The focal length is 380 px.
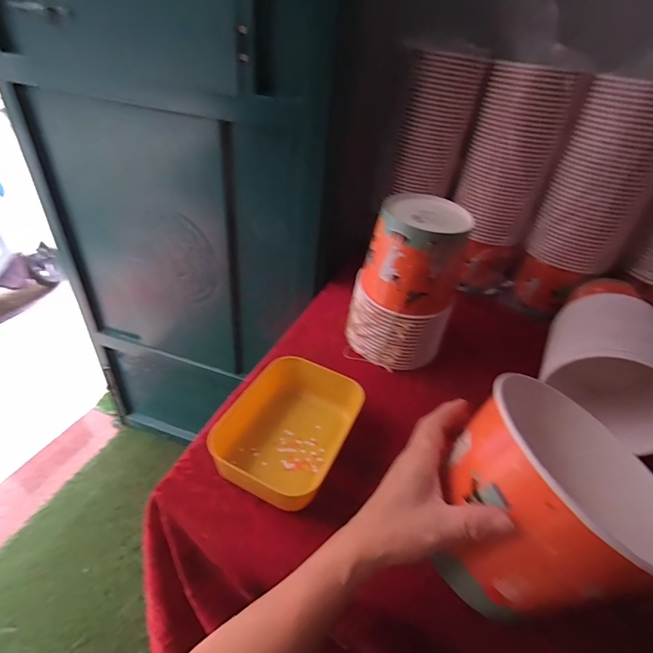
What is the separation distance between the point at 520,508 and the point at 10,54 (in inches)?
44.17

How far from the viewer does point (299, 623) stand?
0.289 meters

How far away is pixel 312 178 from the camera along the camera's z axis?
677mm

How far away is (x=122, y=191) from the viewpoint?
0.844 meters

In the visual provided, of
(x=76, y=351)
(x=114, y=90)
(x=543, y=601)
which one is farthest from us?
(x=76, y=351)

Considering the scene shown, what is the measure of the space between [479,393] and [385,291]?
25.1cm

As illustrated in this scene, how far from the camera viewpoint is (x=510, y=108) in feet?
2.116

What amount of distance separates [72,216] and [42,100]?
25.5 cm

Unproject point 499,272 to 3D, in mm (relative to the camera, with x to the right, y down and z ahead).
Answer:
(370, -116, 802)

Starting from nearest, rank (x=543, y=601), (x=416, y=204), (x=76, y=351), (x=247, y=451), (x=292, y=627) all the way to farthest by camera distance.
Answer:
(x=543, y=601)
(x=292, y=627)
(x=247, y=451)
(x=416, y=204)
(x=76, y=351)

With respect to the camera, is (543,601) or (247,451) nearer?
(543,601)

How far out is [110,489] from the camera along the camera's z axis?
1.189 metres

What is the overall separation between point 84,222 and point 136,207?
0.667ft

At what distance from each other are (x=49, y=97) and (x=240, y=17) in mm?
489

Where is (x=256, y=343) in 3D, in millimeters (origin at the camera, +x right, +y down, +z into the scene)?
(-178, 43, 958)

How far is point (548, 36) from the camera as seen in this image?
625 millimetres

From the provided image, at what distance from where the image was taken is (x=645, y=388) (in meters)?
0.531

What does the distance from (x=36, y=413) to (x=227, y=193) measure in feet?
5.491

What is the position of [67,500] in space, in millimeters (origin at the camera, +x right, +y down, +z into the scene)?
(-808, 542, 1175)

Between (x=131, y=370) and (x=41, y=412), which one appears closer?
(x=131, y=370)

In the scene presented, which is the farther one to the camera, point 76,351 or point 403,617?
point 76,351

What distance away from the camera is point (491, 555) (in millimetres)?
268

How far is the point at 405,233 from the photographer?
51.1 cm
